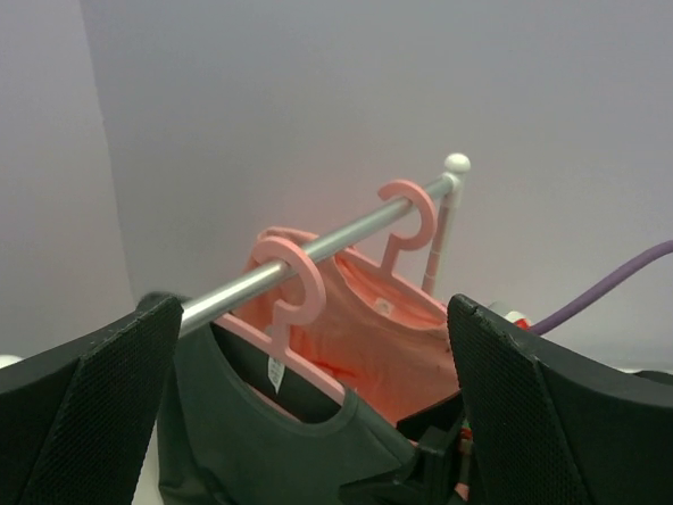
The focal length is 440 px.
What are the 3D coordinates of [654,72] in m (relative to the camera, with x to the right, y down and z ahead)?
(0.432, -0.245, 0.599)

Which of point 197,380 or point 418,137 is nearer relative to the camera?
point 197,380

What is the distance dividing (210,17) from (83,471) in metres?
0.592

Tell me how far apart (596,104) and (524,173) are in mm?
131

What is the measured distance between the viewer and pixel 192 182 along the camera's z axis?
684 mm

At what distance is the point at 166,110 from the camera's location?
2.050ft

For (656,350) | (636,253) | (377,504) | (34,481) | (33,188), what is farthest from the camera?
(656,350)

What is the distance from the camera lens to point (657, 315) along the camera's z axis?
0.835 metres

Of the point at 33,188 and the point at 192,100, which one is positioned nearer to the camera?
the point at 33,188

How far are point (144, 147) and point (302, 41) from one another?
0.918ft

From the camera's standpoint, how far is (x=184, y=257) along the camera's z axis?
75.8 centimetres

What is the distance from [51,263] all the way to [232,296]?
36.4 centimetres

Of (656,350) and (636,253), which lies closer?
(636,253)

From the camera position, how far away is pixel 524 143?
653mm

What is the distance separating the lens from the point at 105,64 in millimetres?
589

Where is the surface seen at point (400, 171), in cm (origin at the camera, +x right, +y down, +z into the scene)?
(9.7, -12.4, 67.6)

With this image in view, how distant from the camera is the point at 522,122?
63.6 cm

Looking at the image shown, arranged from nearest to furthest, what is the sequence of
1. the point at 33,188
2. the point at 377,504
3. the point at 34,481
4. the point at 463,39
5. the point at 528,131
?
the point at 34,481
the point at 377,504
the point at 33,188
the point at 463,39
the point at 528,131

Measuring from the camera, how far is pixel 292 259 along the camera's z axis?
13.38 inches

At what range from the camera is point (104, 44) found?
57.5 centimetres

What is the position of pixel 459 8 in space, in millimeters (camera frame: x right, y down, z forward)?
(156, -309, 558)

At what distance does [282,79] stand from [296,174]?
14.0cm

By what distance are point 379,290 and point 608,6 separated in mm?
463
